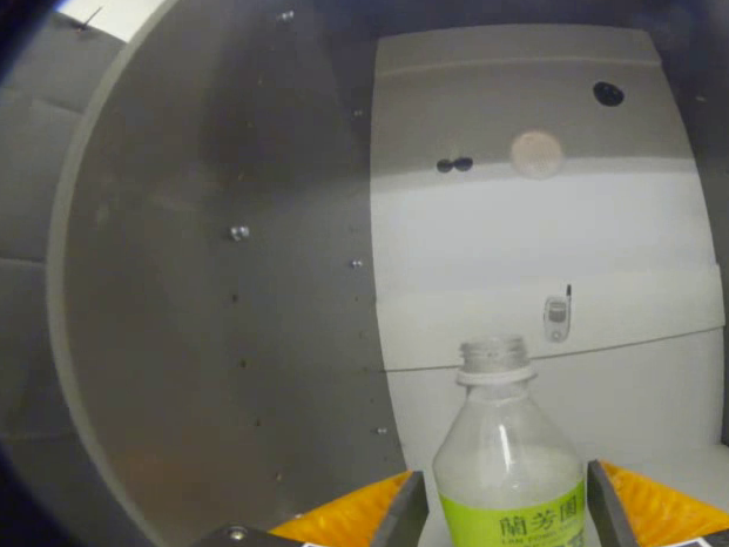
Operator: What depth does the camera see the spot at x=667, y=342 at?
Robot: Around 11.1 in.
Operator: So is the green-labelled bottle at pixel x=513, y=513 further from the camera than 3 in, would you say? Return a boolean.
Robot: True
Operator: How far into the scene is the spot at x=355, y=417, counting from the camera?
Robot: Around 11.0 in.
